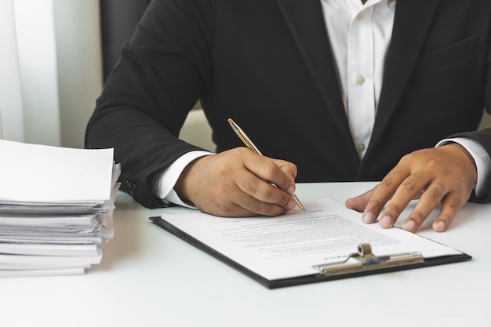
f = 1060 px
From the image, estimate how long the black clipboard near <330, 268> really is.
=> Approximately 320 mm.
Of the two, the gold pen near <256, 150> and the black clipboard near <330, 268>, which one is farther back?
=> The gold pen, by depth.
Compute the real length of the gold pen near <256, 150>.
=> 147 mm, roughly.
